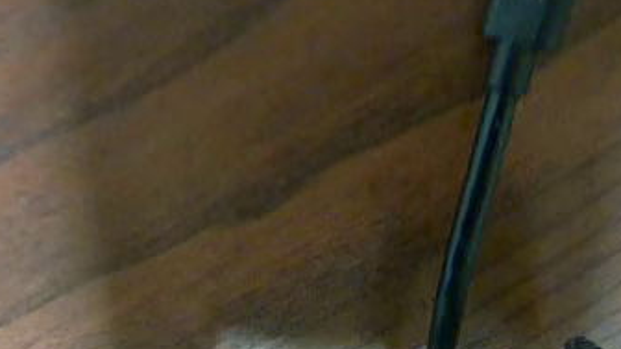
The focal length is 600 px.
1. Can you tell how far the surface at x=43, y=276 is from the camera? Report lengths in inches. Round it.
4in.
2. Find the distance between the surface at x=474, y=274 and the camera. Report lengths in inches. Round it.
4in.
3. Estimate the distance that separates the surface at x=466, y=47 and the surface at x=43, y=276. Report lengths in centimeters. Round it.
8cm.
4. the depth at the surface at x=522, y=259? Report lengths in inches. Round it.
4in.
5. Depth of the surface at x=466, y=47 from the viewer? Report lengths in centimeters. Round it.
9cm.
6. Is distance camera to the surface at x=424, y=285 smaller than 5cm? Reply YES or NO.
NO.
